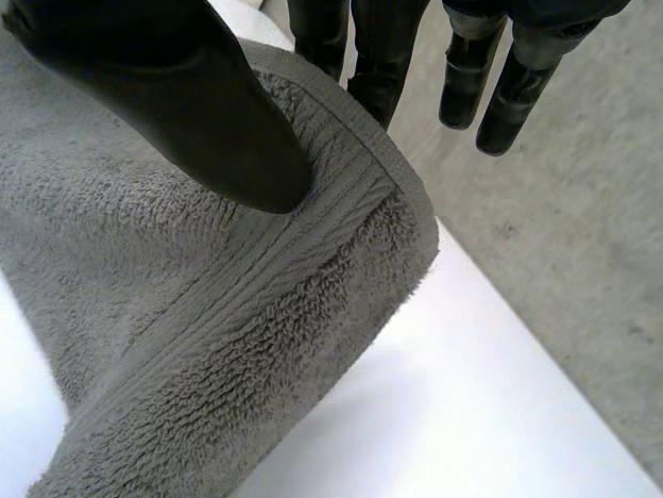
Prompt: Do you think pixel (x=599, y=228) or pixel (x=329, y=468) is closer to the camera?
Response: pixel (x=329, y=468)

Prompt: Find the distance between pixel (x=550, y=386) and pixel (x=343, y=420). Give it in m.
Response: around 0.346 m

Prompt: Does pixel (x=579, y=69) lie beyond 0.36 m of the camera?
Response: yes

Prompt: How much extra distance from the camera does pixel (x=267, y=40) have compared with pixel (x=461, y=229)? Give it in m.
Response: around 0.152 m

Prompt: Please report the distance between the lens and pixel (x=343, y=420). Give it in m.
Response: around 0.327 m

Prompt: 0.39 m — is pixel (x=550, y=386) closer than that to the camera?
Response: no

